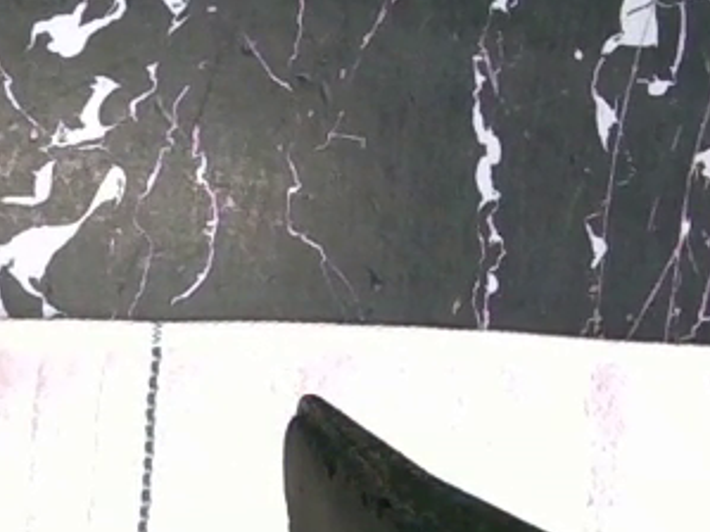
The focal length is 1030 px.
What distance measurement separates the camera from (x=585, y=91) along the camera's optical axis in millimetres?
291

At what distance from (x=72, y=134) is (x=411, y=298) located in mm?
96

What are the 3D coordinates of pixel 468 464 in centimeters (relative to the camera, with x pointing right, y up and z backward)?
(2.8, -5.1, -27.9)

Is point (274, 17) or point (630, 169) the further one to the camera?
point (630, 169)

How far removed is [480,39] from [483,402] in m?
0.092

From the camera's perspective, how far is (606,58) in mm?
294

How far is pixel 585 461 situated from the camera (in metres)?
0.300

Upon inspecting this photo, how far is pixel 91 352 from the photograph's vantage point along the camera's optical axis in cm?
22.1

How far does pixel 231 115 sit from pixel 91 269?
0.159ft

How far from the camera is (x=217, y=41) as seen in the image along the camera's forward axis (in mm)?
233

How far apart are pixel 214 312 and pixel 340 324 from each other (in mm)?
33

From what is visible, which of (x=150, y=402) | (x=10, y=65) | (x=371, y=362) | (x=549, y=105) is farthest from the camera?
(x=549, y=105)

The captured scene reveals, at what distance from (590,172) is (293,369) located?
10.0 centimetres

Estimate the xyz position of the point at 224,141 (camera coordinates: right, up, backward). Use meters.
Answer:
(-0.030, 0.029, -0.236)

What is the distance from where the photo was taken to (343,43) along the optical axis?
251mm

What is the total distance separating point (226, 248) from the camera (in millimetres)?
238

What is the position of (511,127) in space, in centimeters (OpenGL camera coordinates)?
(3.8, 3.5, -27.9)

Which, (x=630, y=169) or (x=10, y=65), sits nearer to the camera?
(x=10, y=65)

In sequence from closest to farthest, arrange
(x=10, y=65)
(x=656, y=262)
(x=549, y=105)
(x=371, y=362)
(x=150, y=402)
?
(x=10, y=65), (x=150, y=402), (x=371, y=362), (x=549, y=105), (x=656, y=262)

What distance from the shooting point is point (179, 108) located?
229 mm

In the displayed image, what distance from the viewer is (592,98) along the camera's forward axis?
29.3 centimetres

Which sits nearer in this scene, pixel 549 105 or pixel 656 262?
pixel 549 105

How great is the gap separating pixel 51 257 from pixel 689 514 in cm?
20.3
